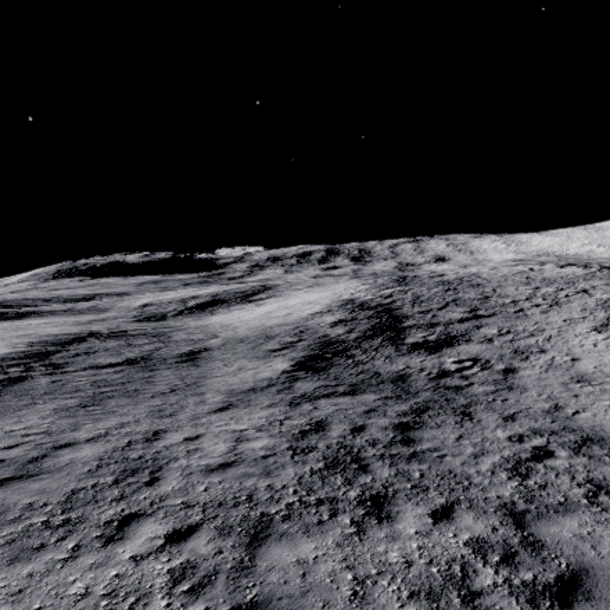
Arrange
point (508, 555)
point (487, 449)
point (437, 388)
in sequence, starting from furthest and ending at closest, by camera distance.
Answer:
point (437, 388) > point (487, 449) > point (508, 555)

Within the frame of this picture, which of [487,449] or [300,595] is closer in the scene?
[300,595]

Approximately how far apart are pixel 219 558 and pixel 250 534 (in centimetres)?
68

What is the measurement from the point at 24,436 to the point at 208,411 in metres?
4.72

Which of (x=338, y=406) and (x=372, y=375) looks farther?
(x=372, y=375)

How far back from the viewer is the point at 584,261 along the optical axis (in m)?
57.7

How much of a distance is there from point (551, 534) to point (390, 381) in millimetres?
9208

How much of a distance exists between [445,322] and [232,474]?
19.4m

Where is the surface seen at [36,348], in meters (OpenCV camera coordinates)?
(-13.62, 2.24, 21.51)

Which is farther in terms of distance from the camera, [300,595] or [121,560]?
[121,560]

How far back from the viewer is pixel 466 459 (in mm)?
9763

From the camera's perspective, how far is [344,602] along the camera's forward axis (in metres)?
5.41

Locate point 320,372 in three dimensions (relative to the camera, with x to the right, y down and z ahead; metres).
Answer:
(0.55, 2.60, 17.41)

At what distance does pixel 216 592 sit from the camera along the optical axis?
5.45 m

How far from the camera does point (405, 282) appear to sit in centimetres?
4400

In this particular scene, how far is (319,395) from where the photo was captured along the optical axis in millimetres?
14659

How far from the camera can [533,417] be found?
12439 millimetres

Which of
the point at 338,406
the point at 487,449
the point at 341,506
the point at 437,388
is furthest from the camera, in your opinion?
the point at 437,388

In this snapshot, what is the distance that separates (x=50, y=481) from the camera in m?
8.19

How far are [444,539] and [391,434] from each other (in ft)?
14.5

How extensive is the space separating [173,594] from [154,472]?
362cm

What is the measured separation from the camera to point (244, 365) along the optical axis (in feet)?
61.3

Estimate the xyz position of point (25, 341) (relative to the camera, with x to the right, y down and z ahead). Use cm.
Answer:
(-1551, 207, 2346)
